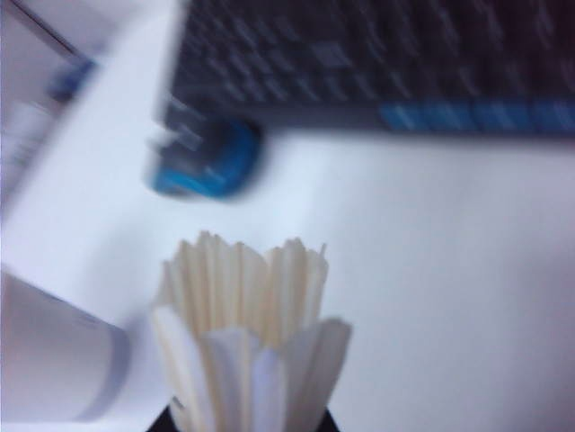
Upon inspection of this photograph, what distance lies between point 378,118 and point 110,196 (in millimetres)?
257

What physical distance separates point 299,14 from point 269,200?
0.118 m

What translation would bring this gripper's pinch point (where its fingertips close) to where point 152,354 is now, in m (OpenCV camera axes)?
(-0.075, 0.046, 0.150)

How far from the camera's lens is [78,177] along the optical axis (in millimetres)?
415

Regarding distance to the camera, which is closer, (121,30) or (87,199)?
(87,199)

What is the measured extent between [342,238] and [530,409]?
0.106 metres

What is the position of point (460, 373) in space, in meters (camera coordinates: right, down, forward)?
(0.064, 0.061, 0.157)

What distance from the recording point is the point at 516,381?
14.6 centimetres

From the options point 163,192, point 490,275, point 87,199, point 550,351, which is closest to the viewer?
point 550,351

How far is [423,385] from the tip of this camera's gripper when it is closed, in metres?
0.094

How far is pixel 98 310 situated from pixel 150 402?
0.315ft

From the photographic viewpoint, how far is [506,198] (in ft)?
0.582

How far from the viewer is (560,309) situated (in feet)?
0.490

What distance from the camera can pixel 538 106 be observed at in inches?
6.50

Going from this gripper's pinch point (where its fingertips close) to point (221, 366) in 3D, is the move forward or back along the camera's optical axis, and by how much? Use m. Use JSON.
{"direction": "back", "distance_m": 0.019}

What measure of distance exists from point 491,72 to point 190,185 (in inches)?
7.15

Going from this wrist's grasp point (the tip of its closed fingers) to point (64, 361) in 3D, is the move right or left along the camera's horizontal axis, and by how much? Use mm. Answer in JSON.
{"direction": "left", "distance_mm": 104}

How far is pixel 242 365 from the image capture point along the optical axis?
3.00 inches

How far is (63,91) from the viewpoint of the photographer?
653 millimetres

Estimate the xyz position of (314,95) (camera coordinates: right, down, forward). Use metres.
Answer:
(0.012, -0.069, 0.239)

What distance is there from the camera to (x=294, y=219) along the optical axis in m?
0.237

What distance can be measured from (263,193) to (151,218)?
10.7cm

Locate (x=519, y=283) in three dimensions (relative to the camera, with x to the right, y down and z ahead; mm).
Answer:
(89, 27, 160)

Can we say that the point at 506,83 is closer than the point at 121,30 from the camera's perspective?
Yes

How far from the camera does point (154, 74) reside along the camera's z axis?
17.31 inches

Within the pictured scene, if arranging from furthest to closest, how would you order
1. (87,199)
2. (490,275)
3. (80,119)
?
(80,119)
(87,199)
(490,275)

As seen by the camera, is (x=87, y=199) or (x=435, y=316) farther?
(x=87, y=199)
